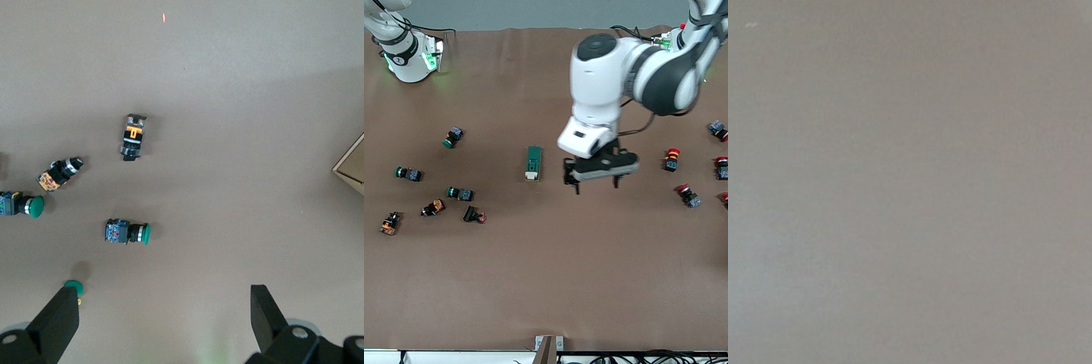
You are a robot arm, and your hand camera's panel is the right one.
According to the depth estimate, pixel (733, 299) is 19.2 in from the camera.
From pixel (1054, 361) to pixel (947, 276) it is 3.8 in.
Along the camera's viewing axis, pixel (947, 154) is 19.6 in out.
